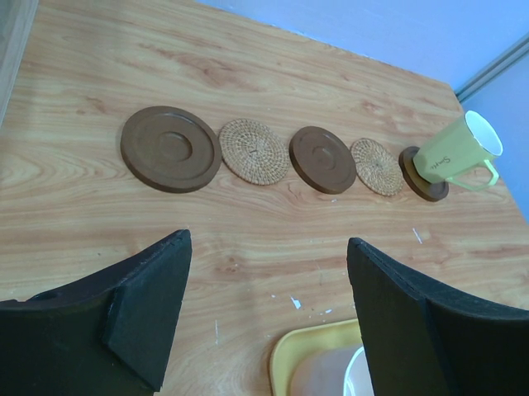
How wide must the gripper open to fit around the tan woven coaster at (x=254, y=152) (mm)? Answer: 97 millimetres
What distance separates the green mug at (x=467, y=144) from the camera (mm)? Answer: 473 millimetres
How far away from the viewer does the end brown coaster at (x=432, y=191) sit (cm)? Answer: 55.2 centimetres
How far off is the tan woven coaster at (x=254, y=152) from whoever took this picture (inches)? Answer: 16.2 inches
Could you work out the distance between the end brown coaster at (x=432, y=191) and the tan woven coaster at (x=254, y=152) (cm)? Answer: 33.5 centimetres
